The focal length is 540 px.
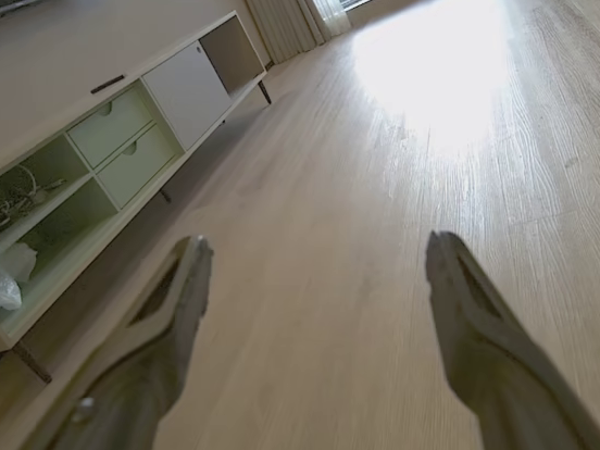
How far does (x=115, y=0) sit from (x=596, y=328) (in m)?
2.310

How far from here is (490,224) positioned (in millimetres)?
1053

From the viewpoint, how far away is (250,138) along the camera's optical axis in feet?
7.667

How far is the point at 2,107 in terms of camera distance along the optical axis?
175.3 centimetres

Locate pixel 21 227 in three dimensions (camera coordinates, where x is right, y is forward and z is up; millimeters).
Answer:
(-687, 1354, -6)

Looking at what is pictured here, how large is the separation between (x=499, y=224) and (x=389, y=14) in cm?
258.8

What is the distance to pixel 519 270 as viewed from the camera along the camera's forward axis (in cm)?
91.4

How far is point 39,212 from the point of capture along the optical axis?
1414 millimetres

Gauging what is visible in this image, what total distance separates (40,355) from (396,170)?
1086 mm

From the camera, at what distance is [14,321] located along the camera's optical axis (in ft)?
4.267

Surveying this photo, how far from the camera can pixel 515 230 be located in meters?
1.000

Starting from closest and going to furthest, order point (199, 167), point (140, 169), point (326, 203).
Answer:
1. point (326, 203)
2. point (140, 169)
3. point (199, 167)

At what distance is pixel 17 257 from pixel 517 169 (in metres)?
1.253

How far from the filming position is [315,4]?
3.304 meters

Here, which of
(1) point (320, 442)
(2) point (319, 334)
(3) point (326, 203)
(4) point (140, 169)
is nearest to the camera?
(1) point (320, 442)

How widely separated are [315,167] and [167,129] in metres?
0.565

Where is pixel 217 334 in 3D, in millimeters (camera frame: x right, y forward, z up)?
(-175, 1198, -232)

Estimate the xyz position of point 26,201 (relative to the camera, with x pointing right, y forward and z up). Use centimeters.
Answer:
(-75.0, 150.0, 6.5)

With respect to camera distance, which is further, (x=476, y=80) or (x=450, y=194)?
(x=476, y=80)

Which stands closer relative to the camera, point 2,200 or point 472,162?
point 472,162

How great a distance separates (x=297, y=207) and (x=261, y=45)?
2.334 meters

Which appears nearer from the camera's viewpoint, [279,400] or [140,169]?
[279,400]

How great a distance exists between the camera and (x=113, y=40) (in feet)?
7.452
